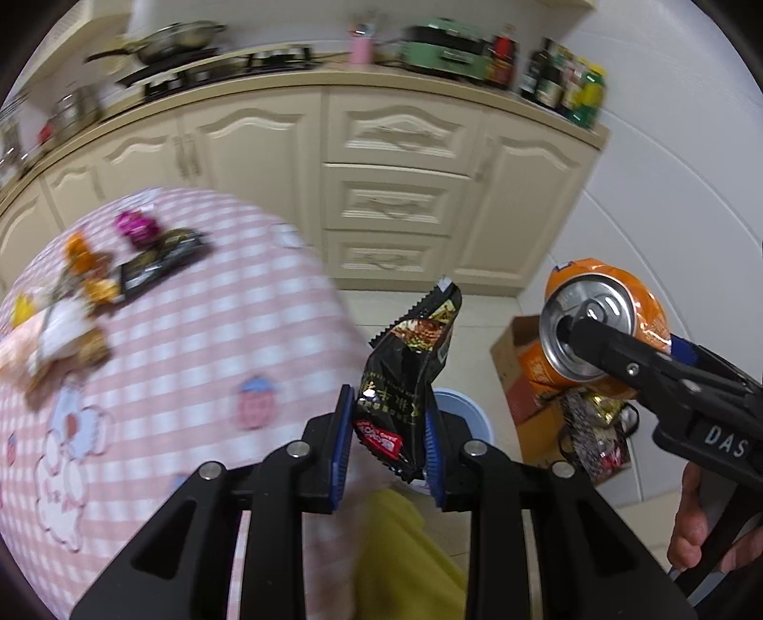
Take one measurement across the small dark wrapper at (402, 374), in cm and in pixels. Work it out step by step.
Real size ≈ 2.7 cm
Edge pixels: (365, 366), (432, 381)
Size in the image = √((432 - 365)² + (381 - 366)²) = 69 px
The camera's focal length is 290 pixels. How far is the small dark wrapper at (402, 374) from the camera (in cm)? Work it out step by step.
Distance from the camera = focal length · real size / size in the image = 290 · 2.7 / 69 = 11.3 cm
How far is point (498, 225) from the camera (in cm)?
88.8
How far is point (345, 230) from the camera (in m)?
0.885
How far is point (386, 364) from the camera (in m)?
0.118
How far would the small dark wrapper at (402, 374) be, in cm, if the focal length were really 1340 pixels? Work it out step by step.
Distance from the camera = focal length · real size / size in the image = 1340 · 2.7 / 69 = 52.4 cm
